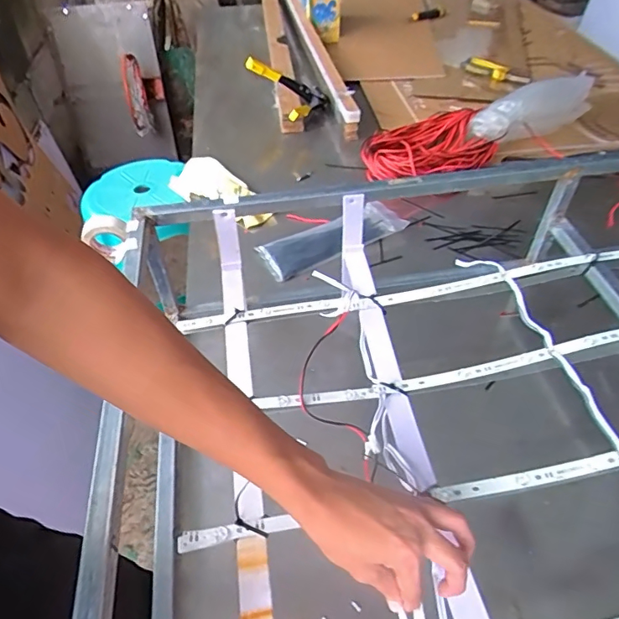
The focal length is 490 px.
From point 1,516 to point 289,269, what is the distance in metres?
0.555

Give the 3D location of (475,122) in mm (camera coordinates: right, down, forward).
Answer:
(352, -394, 1033)

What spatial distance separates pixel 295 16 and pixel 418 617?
1.945m

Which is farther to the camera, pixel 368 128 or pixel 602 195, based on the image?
pixel 368 128

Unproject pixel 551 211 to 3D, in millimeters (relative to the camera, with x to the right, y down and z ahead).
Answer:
(368, -148, 743)

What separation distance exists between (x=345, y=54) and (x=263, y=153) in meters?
0.659

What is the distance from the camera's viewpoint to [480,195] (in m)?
1.011

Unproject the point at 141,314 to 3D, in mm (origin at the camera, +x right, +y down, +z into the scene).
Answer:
(-108, 3, 315)

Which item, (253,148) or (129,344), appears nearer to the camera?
(129,344)

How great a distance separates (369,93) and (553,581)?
4.072ft

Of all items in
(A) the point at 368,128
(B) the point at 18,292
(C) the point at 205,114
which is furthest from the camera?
(C) the point at 205,114

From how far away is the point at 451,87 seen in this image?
4.542ft

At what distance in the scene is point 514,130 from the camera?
3.522 ft

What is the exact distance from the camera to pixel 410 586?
0.363 metres

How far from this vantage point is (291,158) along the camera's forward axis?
47.20 inches

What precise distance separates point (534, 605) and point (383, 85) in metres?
1.257

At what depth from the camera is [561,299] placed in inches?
31.69

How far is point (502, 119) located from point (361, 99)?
0.421 m

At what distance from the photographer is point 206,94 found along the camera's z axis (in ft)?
4.592

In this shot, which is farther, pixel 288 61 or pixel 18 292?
pixel 288 61

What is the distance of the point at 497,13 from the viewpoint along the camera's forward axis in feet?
5.527

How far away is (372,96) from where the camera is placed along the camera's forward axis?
4.522ft

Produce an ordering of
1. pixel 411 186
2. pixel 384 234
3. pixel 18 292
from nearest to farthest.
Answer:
pixel 18 292, pixel 411 186, pixel 384 234
